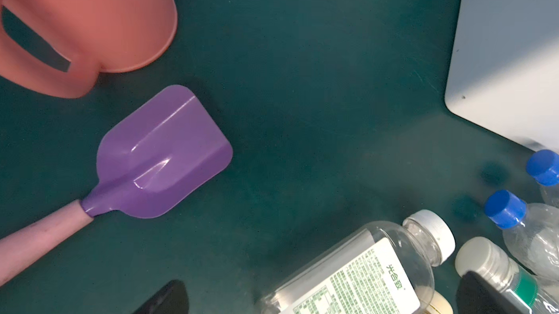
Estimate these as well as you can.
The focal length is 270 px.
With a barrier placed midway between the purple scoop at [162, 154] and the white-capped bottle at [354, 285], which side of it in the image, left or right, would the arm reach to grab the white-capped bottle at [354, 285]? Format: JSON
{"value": "right"}

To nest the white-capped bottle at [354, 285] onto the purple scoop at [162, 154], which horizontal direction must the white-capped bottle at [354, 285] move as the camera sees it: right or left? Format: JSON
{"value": "left"}

